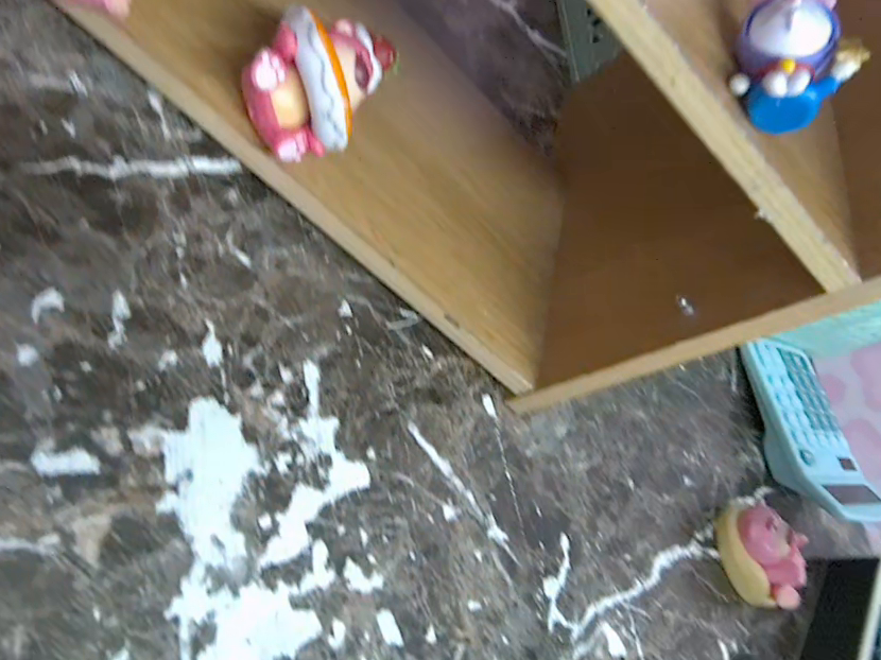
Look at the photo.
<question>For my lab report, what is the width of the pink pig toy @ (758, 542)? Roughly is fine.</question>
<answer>2 inches</answer>
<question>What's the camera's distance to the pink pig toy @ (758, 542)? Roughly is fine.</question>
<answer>18 inches</answer>
